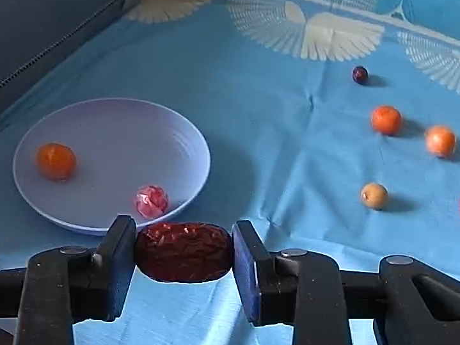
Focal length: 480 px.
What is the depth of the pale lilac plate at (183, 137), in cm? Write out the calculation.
Physical size: about 19.8 cm
Opposite edges: (15, 184), (206, 142)
Size in pixels = sqrt((206 - 15)^2 + (184 - 142)^2) = 196 px
Distance = focal length * physical size / size in pixels = 480 * 19.8 / 196 = 48.5 cm
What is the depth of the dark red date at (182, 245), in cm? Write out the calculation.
Physical size: about 1.8 cm
Opposite edges: (182, 283), (183, 222)
Size in pixels = sqrt((183 - 182)^2 + (283 - 222)^2) = 61 px
Distance = focal length * physical size / size in pixels = 480 * 1.8 / 61 = 14.2 cm
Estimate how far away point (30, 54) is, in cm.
58.4
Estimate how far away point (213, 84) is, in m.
0.629
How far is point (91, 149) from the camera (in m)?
0.503
